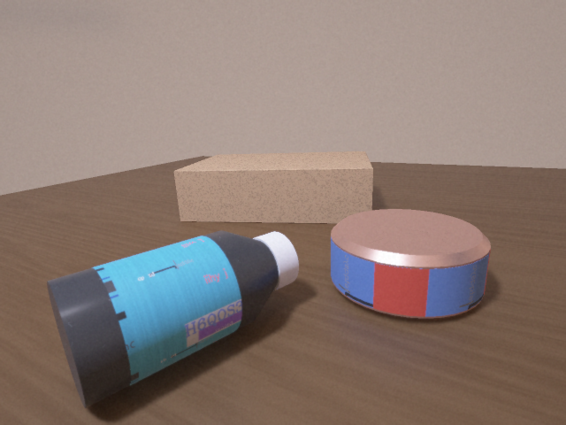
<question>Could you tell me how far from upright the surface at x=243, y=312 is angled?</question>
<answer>14 degrees</answer>
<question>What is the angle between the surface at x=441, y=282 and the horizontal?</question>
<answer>90 degrees</answer>
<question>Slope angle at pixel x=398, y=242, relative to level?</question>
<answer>0 degrees</answer>
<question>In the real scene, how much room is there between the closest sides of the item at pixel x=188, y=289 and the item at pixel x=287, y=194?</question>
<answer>12.0 cm</answer>
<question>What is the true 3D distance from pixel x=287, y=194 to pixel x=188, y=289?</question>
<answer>19.1 cm</answer>
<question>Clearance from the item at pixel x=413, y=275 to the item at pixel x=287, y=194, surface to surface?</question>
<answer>6.5 cm</answer>
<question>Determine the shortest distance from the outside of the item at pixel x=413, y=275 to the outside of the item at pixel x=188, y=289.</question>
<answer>2.3 cm</answer>
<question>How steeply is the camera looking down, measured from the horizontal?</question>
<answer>17 degrees</answer>
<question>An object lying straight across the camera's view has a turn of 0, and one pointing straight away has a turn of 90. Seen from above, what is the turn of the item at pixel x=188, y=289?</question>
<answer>41 degrees</answer>
